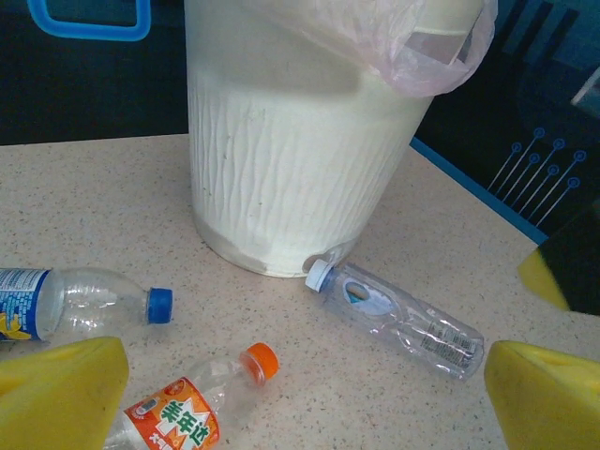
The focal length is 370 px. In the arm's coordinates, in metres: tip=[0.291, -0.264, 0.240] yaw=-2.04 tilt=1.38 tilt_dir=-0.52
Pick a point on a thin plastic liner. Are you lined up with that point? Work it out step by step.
Thin plastic liner: at (376, 33)
Where the gripper would land if lowered vertically: below the picture
Gap right in the picture ~ 0.031 m
Gap up in the picture ~ 0.194 m
Picture right, in the arm's axes = (cos(yaw), sin(yaw)) = (cos(-2.04), sin(-2.04)) = (-0.452, -0.892)
Picture up, in the arm's axes = (-sin(yaw), cos(yaw)) = (0.892, -0.452)
Move = gap right * picture right + gap up * picture up = 0.031 * (-0.452, -0.892) + 0.194 * (0.892, -0.452) = (0.159, -0.115) m
New position = tip + move = (0.291, -0.264) + (0.159, -0.115) = (0.450, -0.379) m
Distance to move = sqrt(0.159**2 + (-0.115)**2) = 0.196 m
Lined up (within 0.02 m)? 0.196 >= 0.02, so no
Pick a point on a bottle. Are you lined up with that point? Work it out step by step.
Bottle: at (366, 300)
Where the gripper would land if lowered vertically: below the picture
Gap right in the picture ~ 0.105 m
Gap up in the picture ~ 0.187 m
Picture right, in the arm's axes = (cos(yaw), sin(yaw)) = (cos(-2.04), sin(-2.04)) = (-0.452, -0.892)
Picture up, in the arm's axes = (-sin(yaw), cos(yaw)) = (0.892, -0.452)
Move = gap right * picture right + gap up * picture up = 0.105 * (-0.452, -0.892) + 0.187 * (0.892, -0.452) = (0.119, -0.178) m
New position = tip + move = (0.291, -0.264) + (0.119, -0.178) = (0.410, -0.442) m
Distance to move = sqrt(0.119**2 + (-0.178)**2) = 0.214 m
Lined up (within 0.02 m)? 0.214 >= 0.02, so no
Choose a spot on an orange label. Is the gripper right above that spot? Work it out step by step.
Orange label: at (173, 419)
Where the gripper would land if lowered vertically: below the picture
Gap right in the picture ~ -0.045 m
Gap up in the picture ~ 0.050 m
Picture right, in the arm's axes = (cos(yaw), sin(yaw)) = (cos(-2.04), sin(-2.04)) = (-0.452, -0.892)
Picture up, in the arm's axes = (-sin(yaw), cos(yaw)) = (0.892, -0.452)
Move = gap right * picture right + gap up * picture up = -0.045 * (-0.452, -0.892) + 0.050 * (0.892, -0.452) = (0.065, 0.018) m
New position = tip + move = (0.291, -0.264) + (0.065, 0.018) = (0.356, -0.246) m
Distance to move = sqrt(0.065**2 + 0.018**2) = 0.067 m
Lined up (within 0.02 m)? 0.067 >= 0.02, so no
